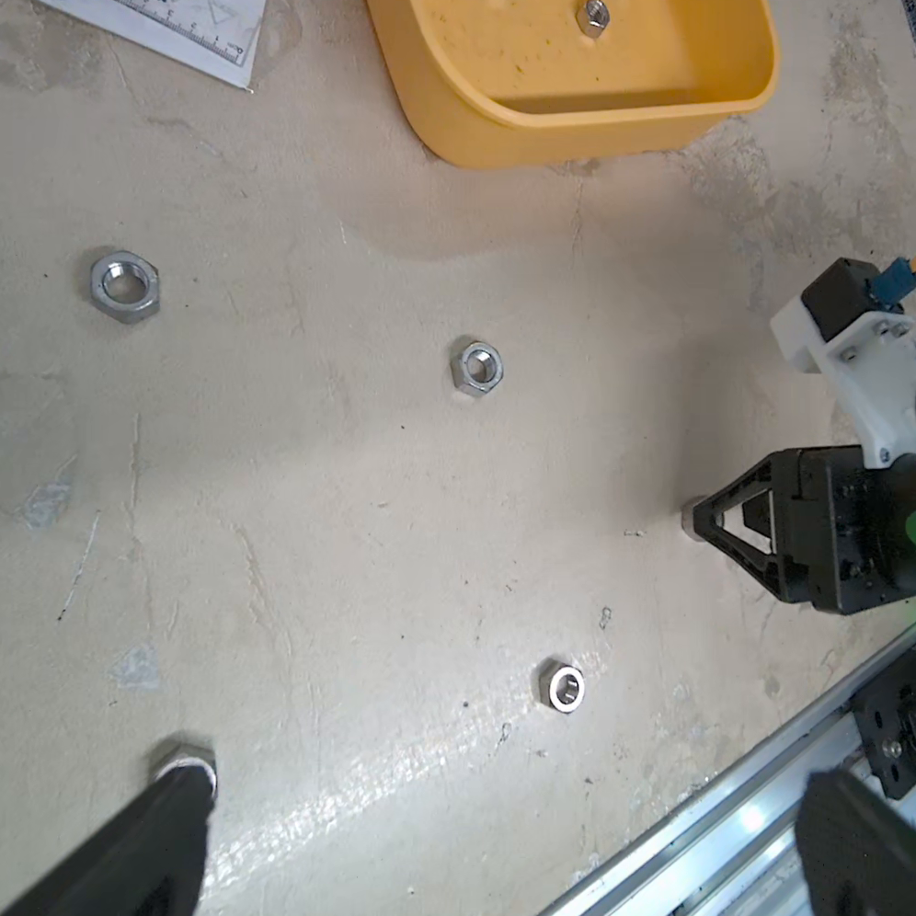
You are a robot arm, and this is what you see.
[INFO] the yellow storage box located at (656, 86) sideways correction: 9.2 cm right
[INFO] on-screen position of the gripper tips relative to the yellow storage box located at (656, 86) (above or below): below
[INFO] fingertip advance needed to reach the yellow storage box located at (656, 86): 40.2 cm
